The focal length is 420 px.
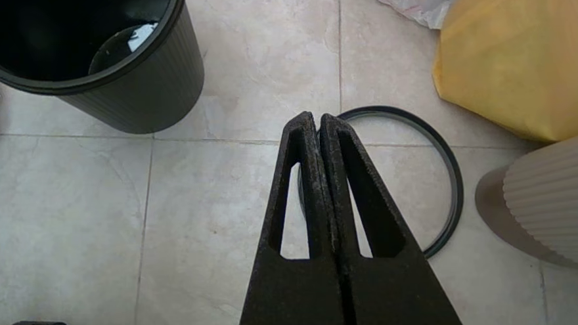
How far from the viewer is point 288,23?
71.9 centimetres

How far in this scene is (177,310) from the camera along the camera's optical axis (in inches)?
25.05

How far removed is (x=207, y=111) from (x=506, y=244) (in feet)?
1.71

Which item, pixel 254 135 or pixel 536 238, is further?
pixel 254 135

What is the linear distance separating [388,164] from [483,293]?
0.24m

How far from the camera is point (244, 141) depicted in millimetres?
686

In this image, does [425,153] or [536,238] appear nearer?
[536,238]

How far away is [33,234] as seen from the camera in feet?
2.15

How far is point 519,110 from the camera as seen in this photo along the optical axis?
57.8cm

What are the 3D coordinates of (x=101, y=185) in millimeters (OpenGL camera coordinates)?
(-300, -36, -670)

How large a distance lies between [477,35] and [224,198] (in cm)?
44.6

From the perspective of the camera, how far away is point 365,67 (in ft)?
2.32

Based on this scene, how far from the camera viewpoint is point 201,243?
655mm

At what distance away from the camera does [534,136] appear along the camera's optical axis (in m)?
0.59

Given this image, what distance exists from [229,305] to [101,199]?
0.26 meters

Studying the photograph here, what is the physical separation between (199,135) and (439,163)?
1.284 ft

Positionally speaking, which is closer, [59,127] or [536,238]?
[536,238]

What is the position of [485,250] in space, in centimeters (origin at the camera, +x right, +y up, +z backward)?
(30.3, -13.6, -66.1)

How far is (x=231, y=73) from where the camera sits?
27.75 inches

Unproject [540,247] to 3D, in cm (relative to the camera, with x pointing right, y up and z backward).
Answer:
(35.4, -11.9, -59.9)

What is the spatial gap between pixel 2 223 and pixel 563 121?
820 mm
